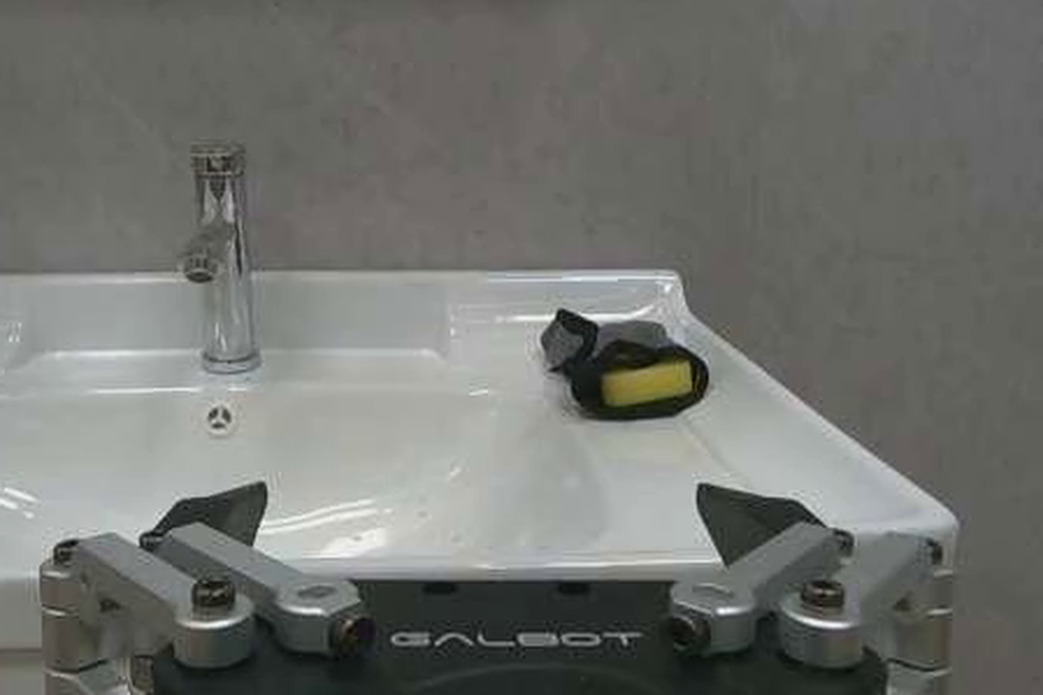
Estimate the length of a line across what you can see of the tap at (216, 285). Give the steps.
True size ≈ 19.3 cm
Endpoints: (207, 142), (223, 372)
Apparent size = √((223 - 207)² + (372 - 142)²) = 231 px
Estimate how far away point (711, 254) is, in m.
0.857
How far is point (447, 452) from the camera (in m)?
0.713
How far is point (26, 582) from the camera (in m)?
0.387
